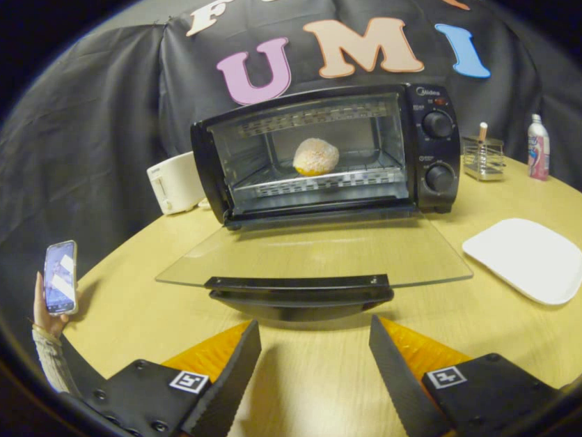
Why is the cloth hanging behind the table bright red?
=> The cloth behind the table isn't red, it's black.
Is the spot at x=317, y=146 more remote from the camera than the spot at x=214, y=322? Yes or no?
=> yes
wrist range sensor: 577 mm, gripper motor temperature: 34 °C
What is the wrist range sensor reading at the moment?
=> The wrist range sensor reads 577 mm.
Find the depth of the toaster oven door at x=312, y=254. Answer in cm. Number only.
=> 26.3
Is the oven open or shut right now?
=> open
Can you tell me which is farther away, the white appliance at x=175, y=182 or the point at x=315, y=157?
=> white appliance
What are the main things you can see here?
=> toaster oven, phone, white tray, bottle, wire holder, table, letters
